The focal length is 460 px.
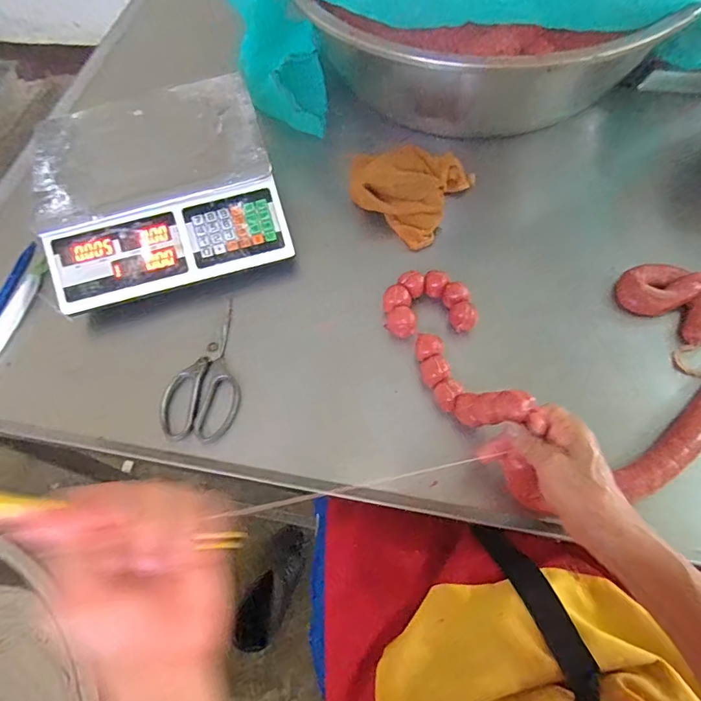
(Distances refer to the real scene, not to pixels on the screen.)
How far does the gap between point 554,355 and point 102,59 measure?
106.7 centimetres

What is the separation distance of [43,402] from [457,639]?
60.6 centimetres

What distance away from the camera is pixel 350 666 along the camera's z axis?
0.461 m

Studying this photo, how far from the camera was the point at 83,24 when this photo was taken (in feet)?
6.623

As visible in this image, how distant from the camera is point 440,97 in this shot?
71.8cm

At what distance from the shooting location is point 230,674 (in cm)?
104.0

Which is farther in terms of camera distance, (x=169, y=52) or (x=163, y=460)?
(x=169, y=52)

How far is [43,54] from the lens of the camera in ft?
6.907

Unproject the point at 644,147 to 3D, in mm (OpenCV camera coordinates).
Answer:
(486, -336, 761)

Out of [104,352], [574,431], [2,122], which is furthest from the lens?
[2,122]

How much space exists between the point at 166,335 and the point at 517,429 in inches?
21.12

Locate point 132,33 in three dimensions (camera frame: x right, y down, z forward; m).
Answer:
(-0.468, -0.680, 0.987)

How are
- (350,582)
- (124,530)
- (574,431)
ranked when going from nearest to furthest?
(124,530)
(574,431)
(350,582)

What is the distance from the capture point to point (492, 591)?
0.446 meters

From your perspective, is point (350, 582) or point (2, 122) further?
point (2, 122)

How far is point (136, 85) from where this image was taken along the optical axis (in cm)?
92.2

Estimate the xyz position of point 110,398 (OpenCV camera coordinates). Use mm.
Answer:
(-361, 73, 691)

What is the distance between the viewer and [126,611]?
0.266 m

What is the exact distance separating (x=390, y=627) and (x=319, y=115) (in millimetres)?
753

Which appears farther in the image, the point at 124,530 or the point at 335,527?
the point at 335,527

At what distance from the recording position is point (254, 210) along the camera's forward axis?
2.065 feet

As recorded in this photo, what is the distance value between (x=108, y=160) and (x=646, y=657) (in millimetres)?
834

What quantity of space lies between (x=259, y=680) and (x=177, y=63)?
135.2 cm
